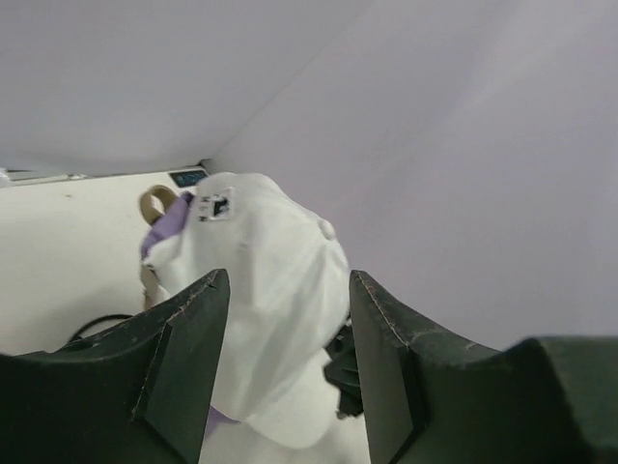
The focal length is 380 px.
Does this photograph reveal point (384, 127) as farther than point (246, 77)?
Yes

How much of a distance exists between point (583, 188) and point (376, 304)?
664 mm

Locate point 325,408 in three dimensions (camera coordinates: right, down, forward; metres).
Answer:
(0.024, 0.169, 0.369)

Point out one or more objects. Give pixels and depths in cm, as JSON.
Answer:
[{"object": "white hat", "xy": [261, 280], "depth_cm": 24.1}]

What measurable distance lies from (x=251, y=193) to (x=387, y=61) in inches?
19.75

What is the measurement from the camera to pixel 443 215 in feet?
2.239

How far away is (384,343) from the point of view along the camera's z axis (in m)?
0.083

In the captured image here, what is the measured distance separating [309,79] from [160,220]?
536 millimetres

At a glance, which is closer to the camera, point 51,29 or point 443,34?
point 51,29

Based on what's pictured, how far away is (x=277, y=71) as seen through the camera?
2.152 feet

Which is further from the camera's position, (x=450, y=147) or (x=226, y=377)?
(x=450, y=147)

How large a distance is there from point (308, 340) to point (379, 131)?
51.2 centimetres

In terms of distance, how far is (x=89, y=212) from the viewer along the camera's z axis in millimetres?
487

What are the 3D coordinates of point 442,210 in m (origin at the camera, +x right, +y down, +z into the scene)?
(0.254, -0.046, 0.681)

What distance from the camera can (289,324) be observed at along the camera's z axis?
0.836 feet

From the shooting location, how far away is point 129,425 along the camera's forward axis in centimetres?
6.8

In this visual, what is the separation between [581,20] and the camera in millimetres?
552

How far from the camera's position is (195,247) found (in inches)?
10.08
